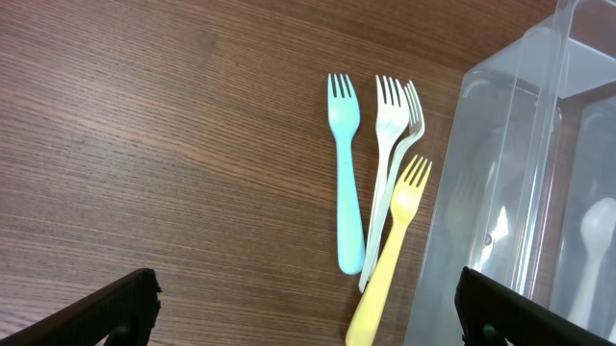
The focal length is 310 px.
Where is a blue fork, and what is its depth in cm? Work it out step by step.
Location: (343, 105)
Opposite edges: (342, 74), (349, 274)
Apparent size = √((349 − 342)² + (274 − 74)²) = 200 px
Real size ≈ 15.8 cm
Distance from the camera = focal length × real size / apparent size = 310 × 15.8 / 200 = 24.5 cm
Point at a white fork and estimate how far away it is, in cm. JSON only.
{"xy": [414, 107], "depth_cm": 25.0}
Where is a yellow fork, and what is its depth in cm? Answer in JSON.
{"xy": [411, 182], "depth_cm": 25.8}
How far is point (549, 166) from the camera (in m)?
0.295
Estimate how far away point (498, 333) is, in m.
0.076
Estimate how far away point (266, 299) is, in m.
0.229
